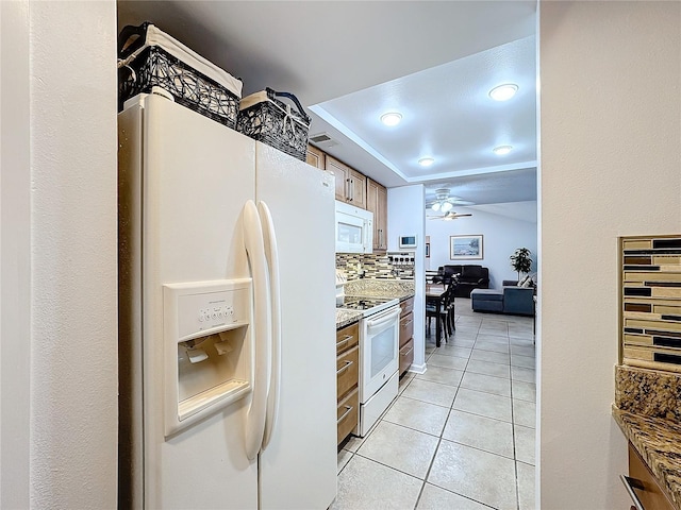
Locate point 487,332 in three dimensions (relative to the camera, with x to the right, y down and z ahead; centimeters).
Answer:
(265, 139, 523)

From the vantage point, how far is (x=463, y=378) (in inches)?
127

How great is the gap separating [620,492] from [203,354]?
1.39 metres

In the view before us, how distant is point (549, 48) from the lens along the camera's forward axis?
0.97 meters

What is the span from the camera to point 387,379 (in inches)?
103

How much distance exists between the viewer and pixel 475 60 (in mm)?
1477

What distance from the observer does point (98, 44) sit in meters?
0.73

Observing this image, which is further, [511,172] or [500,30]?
[511,172]

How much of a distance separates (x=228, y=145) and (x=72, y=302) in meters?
0.60

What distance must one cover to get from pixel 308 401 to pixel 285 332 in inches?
15.1

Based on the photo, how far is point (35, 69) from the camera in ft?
2.03

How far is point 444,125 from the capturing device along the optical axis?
2.24 metres

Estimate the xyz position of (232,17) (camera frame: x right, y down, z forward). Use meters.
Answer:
(-0.40, -0.87, 1.07)

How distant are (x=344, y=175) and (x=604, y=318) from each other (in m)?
2.19

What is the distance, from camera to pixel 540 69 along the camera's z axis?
1.00 metres

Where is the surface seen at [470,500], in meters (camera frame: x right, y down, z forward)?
(0.72, 1.36, 1.61)

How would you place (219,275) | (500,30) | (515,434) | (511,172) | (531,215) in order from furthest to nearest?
(531,215) > (511,172) > (515,434) > (500,30) > (219,275)

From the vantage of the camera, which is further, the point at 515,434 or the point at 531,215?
the point at 531,215

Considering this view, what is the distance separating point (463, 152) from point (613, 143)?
2.03 m

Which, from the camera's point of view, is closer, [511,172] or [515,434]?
[515,434]

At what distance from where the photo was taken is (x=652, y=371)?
87 cm

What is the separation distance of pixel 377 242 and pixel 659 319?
2605mm

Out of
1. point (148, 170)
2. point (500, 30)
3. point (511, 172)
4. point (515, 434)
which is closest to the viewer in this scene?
point (148, 170)
